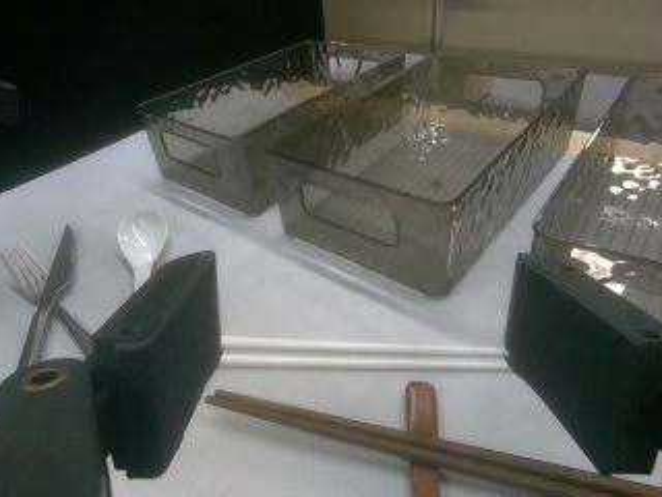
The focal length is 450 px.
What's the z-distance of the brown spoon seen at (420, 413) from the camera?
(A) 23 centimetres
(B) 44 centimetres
A
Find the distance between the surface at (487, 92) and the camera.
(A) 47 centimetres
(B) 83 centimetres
A
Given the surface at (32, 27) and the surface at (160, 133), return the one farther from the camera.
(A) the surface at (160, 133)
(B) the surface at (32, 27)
B
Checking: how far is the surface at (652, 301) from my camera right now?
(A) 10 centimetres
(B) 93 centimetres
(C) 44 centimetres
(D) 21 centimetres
D
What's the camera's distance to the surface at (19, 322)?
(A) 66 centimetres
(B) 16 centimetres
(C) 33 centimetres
C
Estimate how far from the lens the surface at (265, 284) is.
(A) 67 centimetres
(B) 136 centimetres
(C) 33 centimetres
C
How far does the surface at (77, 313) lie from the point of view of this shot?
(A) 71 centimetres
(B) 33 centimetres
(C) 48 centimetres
B
